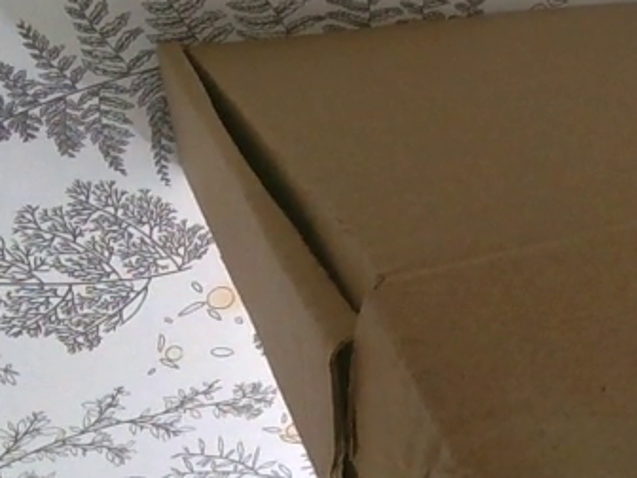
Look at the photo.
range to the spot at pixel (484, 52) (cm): 20
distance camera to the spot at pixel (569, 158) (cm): 13
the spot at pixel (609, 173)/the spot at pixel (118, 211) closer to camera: spot at pixel (609, 173)
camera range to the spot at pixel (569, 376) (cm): 9
